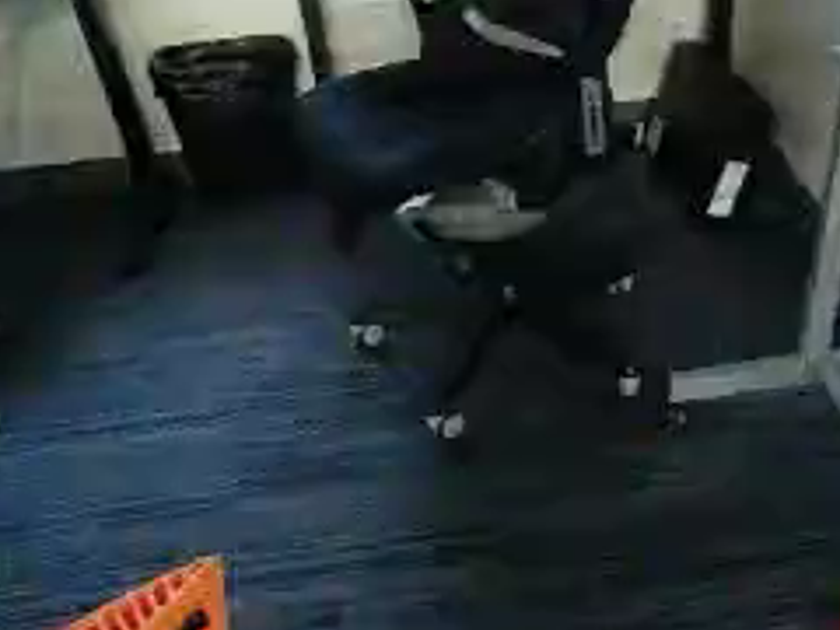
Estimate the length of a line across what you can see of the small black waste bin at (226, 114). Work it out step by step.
True size ≈ 40.8 cm
Edges: (222, 41), (231, 195)
Size in pixels = √((231 − 222)² + (195 − 41)²) = 154 px
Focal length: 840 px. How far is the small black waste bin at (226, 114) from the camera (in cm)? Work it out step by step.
Depth = focal length × true size / size in pixels = 840 × 40.8 / 154 = 222.5 cm
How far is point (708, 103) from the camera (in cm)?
222.5
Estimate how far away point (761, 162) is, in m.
2.165
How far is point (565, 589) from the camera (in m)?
1.274
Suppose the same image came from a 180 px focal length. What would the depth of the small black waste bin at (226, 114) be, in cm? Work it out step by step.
Depth = focal length × true size / size in pixels = 180 × 40.8 / 154 = 47.7 cm
